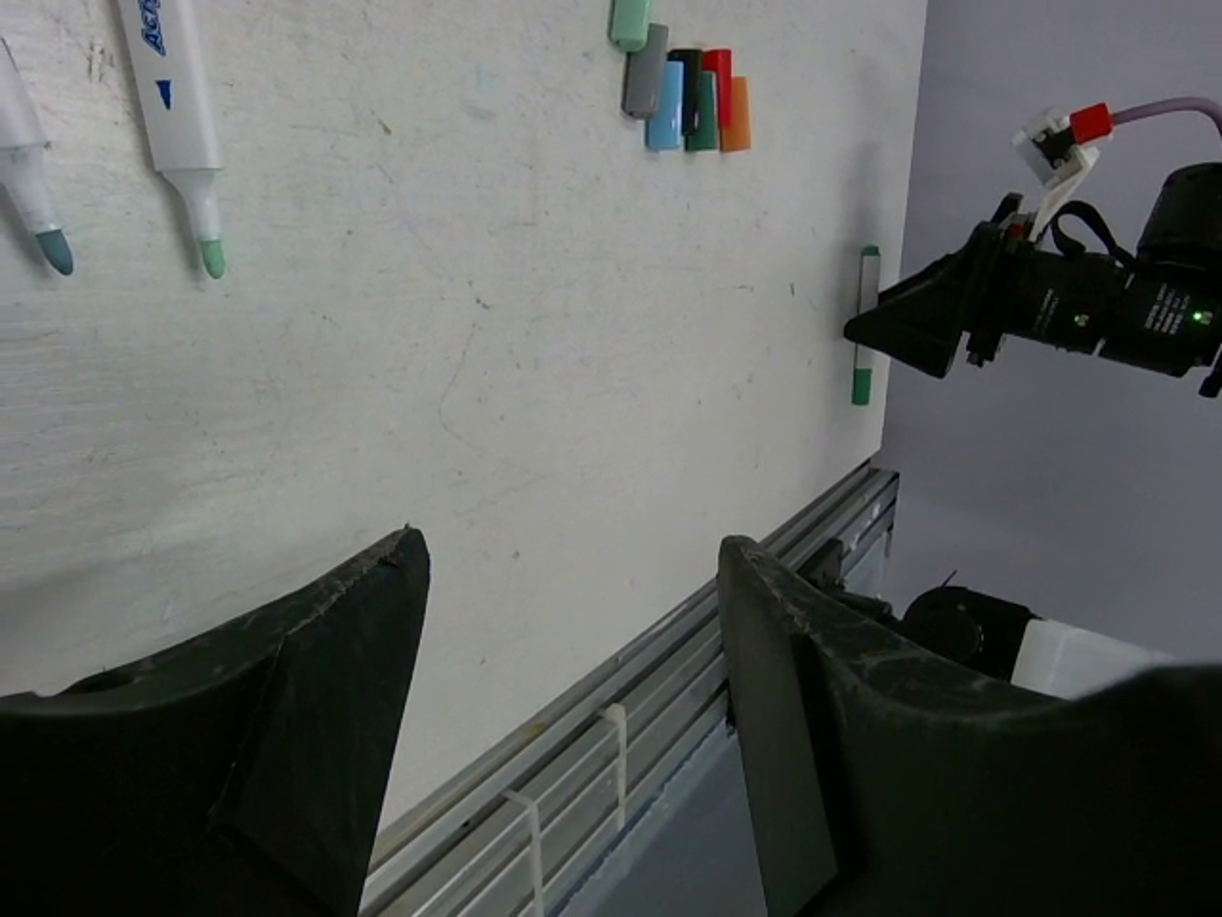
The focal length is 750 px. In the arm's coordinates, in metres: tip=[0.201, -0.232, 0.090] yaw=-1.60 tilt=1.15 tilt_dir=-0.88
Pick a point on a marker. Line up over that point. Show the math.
Marker: at (167, 113)
Going straight down, the gripper lands at: (316, 494)
Offset right in the image ≈ -0.032 m
Offset up in the image ≈ 0.082 m
Image right, in the arm's axes = (cos(yaw), sin(yaw)) = (cos(-1.60), sin(-1.60)) = (-0.029, -1.000)
Image up, in the arm's axes = (-sin(yaw), cos(yaw)) = (1.000, -0.029)
Move = offset right × image right + offset up × image up = -0.032 × (-0.029, -1.000) + 0.082 × (1.000, -0.029) = (0.083, 0.030) m
Target = tip + move = (0.201, -0.232) + (0.083, 0.030) = (0.284, -0.202) m
Length of the move = √(0.083² + 0.030²) = 0.088 m
Lined up before the move (within 0.02 m)? 0.088 ≥ 0.02, so no
